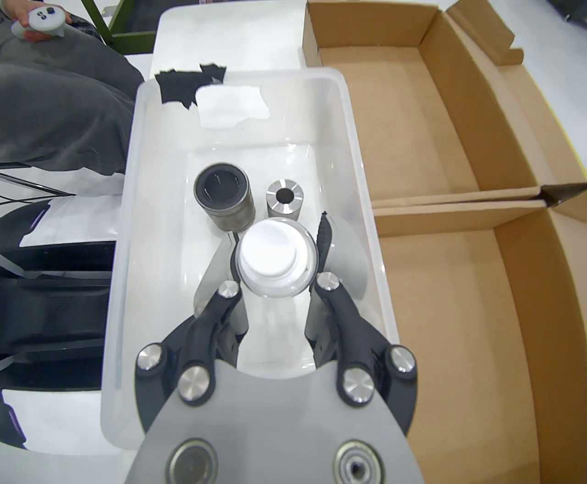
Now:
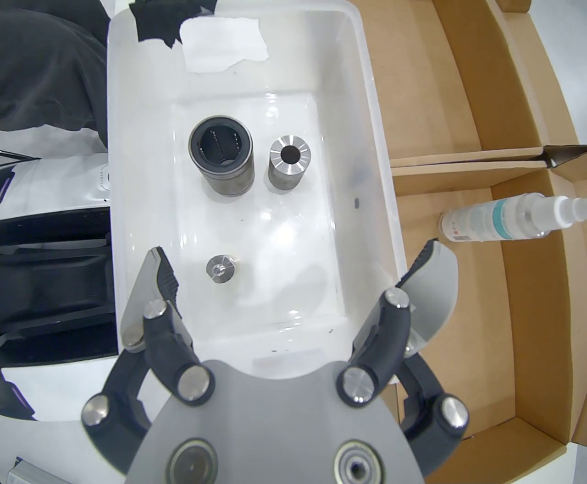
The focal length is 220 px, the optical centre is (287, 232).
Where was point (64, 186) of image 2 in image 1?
[92, 220]
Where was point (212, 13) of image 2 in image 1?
[221, 83]
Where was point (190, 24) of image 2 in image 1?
[204, 90]
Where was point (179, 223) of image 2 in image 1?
[183, 256]
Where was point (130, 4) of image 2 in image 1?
[155, 75]
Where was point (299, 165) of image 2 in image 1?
[292, 205]
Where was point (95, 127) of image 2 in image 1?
[124, 172]
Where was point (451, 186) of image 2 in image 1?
[447, 226]
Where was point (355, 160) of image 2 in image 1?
[344, 201]
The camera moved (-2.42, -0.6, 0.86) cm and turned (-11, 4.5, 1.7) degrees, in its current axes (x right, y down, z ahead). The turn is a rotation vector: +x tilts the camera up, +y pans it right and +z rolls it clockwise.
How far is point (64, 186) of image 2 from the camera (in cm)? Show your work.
In image 1: (92, 220)
Lens distortion: too large to triangulate
Estimated depth ≈ 43.3 cm
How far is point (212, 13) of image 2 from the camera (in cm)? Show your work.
In image 1: (221, 83)
Lens distortion: too large to triangulate
Estimated depth ≈ 16.2 cm
